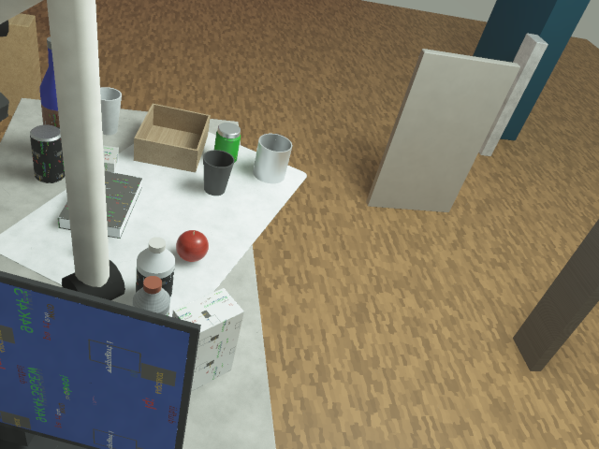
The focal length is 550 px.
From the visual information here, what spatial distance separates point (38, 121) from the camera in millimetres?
1459

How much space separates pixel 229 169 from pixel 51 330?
2.506ft

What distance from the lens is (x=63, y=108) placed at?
0.649 m

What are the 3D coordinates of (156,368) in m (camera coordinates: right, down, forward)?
(-0.162, 0.163, 0.626)

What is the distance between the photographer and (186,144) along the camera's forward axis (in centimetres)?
151.1

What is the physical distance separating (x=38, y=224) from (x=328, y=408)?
1.174 m

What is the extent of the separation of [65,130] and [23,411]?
0.378 metres

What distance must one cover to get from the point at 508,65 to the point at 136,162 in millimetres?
1774

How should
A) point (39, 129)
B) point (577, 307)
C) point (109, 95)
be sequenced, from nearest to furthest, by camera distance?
point (39, 129) → point (109, 95) → point (577, 307)

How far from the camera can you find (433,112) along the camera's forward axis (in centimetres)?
254.1

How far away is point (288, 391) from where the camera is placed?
1926 mm

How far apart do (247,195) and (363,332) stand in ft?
3.370

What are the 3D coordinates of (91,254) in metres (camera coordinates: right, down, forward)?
(-0.296, 0.043, 0.785)

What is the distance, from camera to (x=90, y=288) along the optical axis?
820mm

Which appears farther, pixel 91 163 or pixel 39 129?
pixel 39 129

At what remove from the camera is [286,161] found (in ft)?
4.717

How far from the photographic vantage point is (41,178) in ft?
4.155

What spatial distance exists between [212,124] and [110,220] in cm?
54.7

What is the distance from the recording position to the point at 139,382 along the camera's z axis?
0.648 metres

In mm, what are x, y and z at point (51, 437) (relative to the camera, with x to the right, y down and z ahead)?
(-345, 296, 767)

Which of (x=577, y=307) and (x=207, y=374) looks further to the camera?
(x=577, y=307)

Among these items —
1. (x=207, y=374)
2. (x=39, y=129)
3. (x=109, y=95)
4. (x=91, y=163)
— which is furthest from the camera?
(x=109, y=95)
